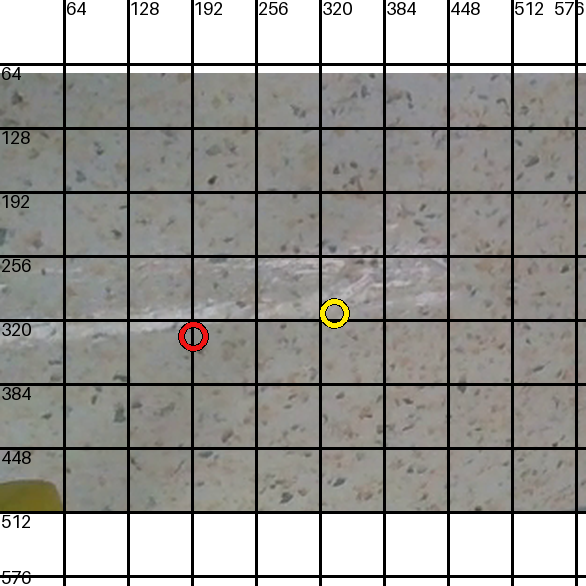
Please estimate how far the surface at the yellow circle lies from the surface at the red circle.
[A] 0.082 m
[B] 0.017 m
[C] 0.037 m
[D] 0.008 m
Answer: [C] 0.037 m
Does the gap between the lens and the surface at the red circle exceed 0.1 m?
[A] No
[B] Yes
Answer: [B] Yes
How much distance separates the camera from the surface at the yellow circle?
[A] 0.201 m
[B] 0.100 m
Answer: [A] 0.201 m
